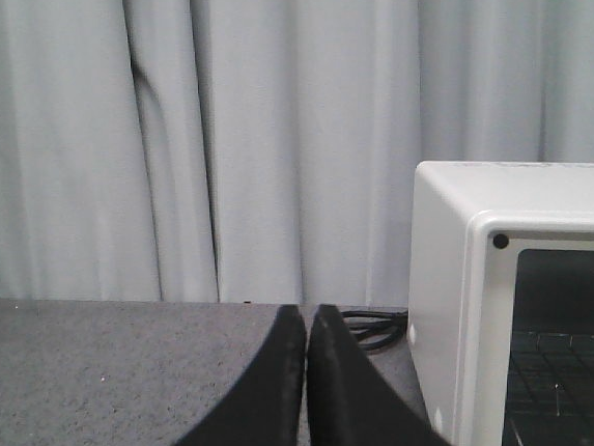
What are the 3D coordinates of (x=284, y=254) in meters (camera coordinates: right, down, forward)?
(-0.016, 0.039, 0.643)

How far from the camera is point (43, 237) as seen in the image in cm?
67.6

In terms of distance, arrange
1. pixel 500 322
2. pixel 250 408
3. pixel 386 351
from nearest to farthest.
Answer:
pixel 250 408 < pixel 500 322 < pixel 386 351

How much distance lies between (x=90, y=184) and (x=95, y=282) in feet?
0.43

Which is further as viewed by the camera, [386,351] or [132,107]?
[132,107]

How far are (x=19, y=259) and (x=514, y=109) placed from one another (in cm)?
65.5

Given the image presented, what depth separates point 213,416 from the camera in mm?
72

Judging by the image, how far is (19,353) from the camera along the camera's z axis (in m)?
0.56

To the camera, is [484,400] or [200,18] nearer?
[484,400]

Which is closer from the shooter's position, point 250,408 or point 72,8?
point 250,408

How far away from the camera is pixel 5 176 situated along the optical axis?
659mm

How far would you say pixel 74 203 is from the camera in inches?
25.77

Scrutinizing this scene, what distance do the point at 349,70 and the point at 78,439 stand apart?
1.499 ft

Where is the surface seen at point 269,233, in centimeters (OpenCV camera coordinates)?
(-3.5, 1.3, 63.6)

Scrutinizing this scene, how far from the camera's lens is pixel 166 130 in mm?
613

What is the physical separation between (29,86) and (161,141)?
17.0cm

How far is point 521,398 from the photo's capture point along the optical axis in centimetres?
41.0

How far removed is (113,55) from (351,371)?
1.946 feet

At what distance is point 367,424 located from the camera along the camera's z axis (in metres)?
0.07

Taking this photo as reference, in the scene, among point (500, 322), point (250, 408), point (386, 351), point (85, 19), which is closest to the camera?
point (250, 408)

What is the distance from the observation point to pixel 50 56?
0.61 m

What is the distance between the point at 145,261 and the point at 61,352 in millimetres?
145

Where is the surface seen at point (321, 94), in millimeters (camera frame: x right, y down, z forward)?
(30, -154, 608)
